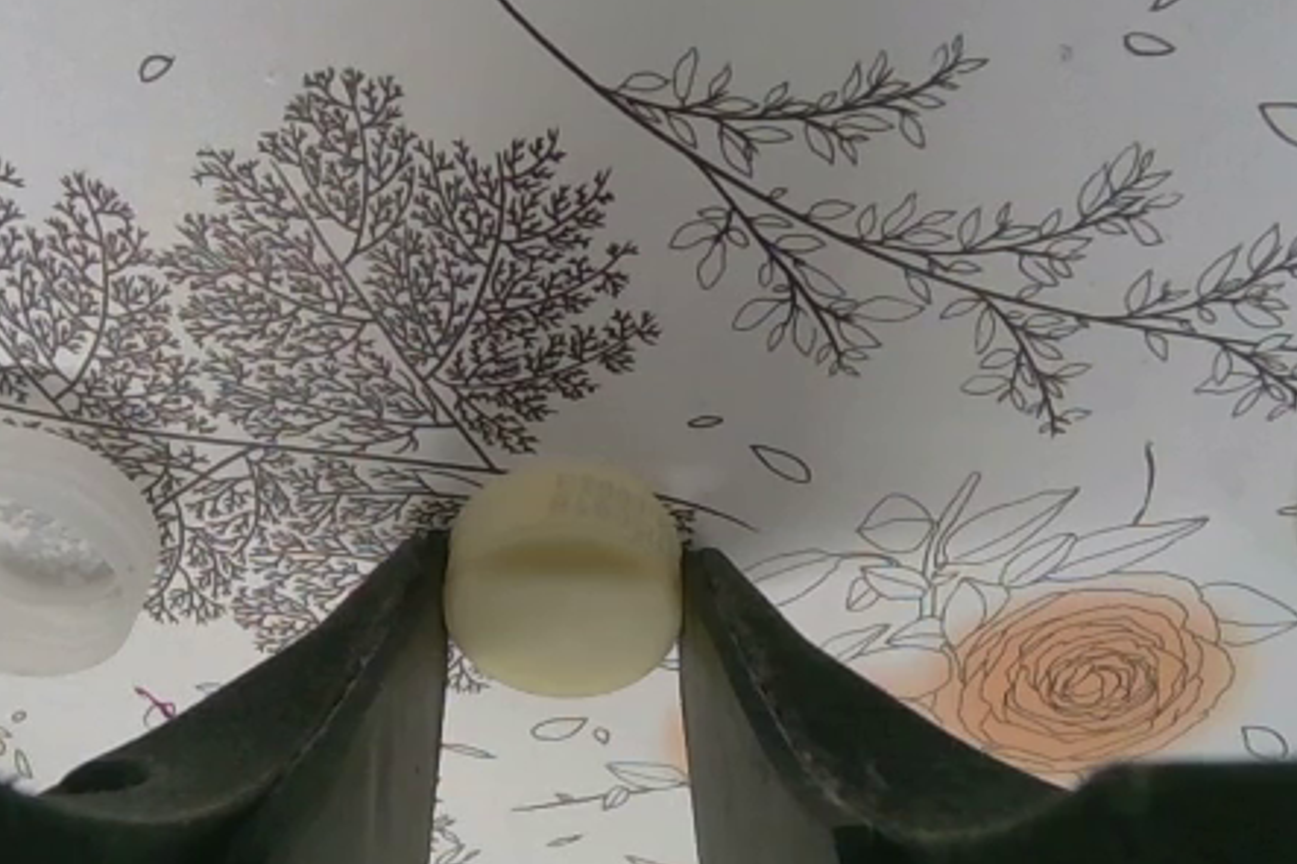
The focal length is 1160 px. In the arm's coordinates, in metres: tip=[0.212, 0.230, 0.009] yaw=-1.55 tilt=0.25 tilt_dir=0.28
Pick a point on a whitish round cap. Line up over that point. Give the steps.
Whitish round cap: at (7, 552)
Going straight down, the gripper lands at: (563, 565)
Gap right in the picture: about -0.070 m
Gap up in the picture: about 0.003 m
Picture right, in the arm's axes = (cos(yaw), sin(yaw)) = (cos(-1.55), sin(-1.55)) = (0.021, -1.000)
Picture up, in the arm's axes = (-sin(yaw), cos(yaw)) = (1.000, 0.021)
Move = gap right * picture right + gap up * picture up = -0.070 * (0.021, -1.000) + 0.003 * (1.000, 0.021) = (0.002, 0.070) m
New position = tip + move = (0.212, 0.230) + (0.002, 0.070) = (0.214, 0.300) m
Length of the move = sqrt(0.002^2 + 0.070^2) = 0.070 m
Already lined up (within 0.02 m)? 0.070 >= 0.02, so no
